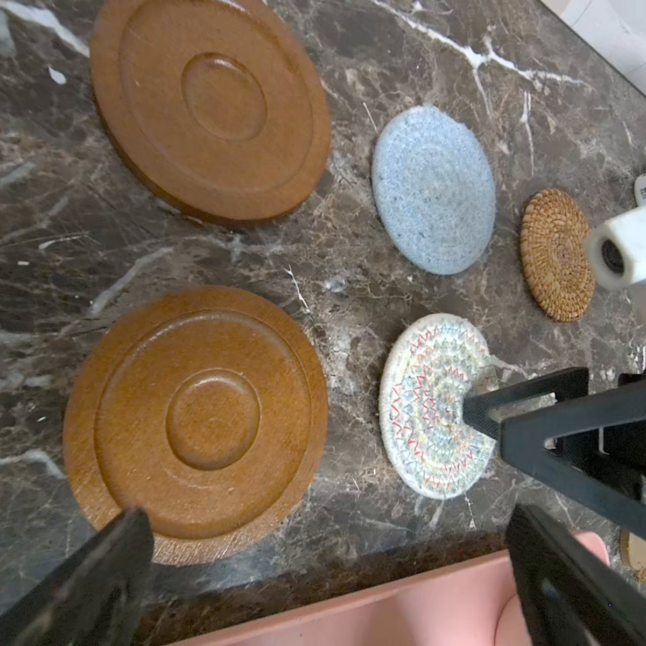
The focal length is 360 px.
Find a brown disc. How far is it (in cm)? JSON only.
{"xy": [203, 75], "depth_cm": 16.9}
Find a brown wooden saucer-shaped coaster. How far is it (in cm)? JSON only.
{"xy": [196, 434], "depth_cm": 15.7}
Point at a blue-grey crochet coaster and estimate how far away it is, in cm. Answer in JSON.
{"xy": [429, 171], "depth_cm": 23.6}
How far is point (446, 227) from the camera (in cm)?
24.0
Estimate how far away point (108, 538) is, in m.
0.079
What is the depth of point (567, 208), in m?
0.318
